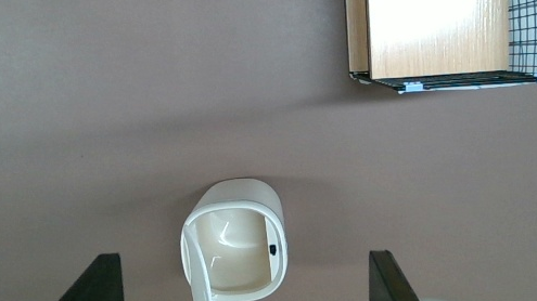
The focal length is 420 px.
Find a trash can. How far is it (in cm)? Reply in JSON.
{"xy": [233, 247], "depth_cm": 52.2}
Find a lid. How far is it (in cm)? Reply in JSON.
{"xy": [200, 282], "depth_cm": 50.1}
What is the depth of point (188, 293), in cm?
67.5
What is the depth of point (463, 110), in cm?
63.4
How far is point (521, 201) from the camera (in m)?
0.65
